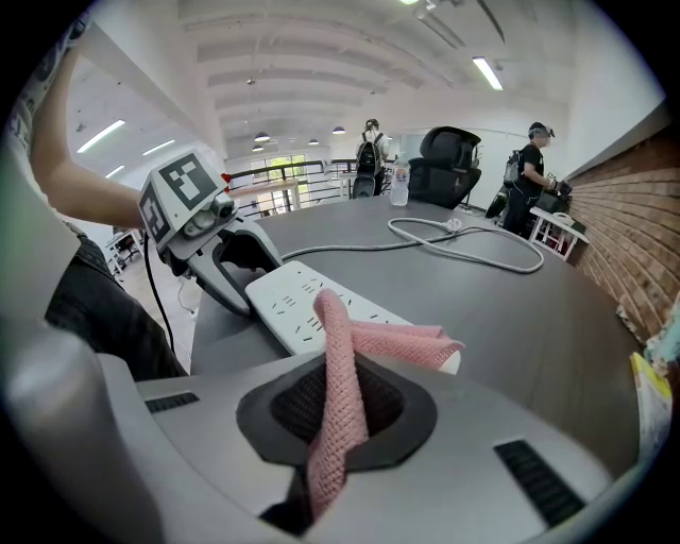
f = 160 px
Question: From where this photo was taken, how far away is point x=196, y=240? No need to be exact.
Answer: 5 inches

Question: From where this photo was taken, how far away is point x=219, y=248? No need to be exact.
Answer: 6 inches

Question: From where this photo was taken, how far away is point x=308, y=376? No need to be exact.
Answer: 3 inches

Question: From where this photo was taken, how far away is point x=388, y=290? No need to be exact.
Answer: 8 inches

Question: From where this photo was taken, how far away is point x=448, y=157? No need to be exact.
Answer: 22 inches

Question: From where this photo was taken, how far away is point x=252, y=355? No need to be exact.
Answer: 5 inches

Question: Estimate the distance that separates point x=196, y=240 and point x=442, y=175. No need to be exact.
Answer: 36 inches

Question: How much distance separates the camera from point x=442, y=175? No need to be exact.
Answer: 25 inches

